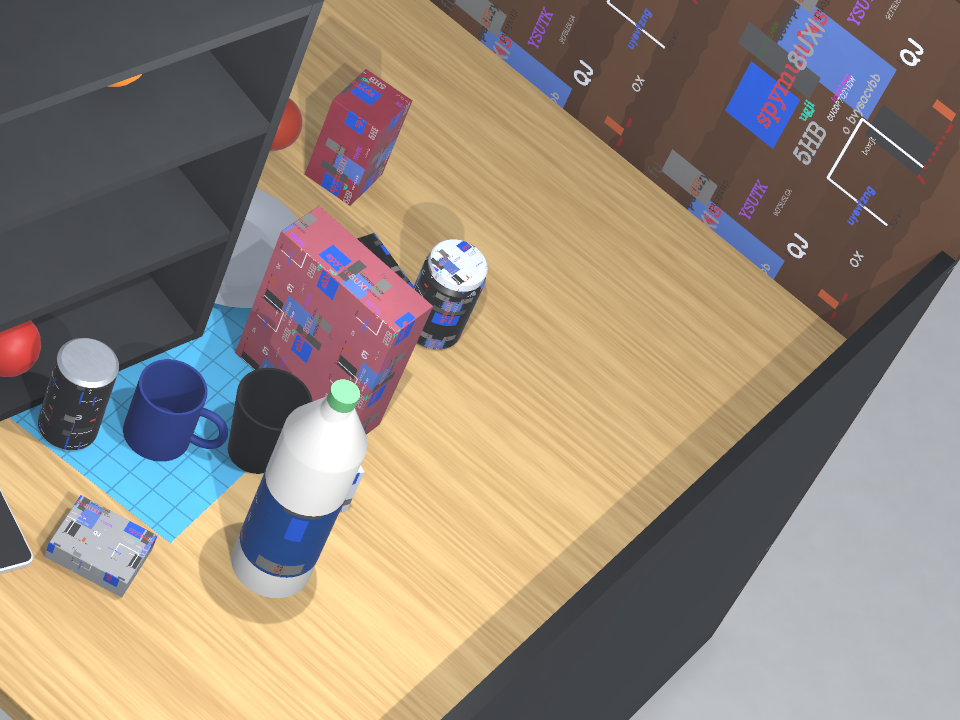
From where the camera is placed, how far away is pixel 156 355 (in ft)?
10.761

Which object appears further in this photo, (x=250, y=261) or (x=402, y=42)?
(x=402, y=42)

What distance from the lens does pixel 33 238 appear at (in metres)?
3.079

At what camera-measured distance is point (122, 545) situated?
307.6cm

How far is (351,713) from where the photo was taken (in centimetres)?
306.6

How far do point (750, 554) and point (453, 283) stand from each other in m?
0.698

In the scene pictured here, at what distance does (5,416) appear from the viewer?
10.367 feet

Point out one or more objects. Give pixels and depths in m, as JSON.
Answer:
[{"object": "can", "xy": [78, 394], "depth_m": 3.084}, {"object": "cup", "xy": [262, 415], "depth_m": 3.235}]

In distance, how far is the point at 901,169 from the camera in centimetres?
342.6

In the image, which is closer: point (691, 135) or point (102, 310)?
point (102, 310)

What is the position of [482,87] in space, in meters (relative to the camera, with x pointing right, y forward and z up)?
(0.003, 3.698, 0.343)

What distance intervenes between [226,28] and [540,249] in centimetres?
80.0

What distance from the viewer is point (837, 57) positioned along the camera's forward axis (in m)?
3.400

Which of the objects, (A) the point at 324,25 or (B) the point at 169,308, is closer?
(B) the point at 169,308

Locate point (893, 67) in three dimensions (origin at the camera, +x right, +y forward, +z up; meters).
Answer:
(0.473, 3.357, 0.335)

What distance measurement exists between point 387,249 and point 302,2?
62.6 centimetres

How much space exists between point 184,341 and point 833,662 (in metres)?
1.252

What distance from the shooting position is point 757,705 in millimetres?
4038
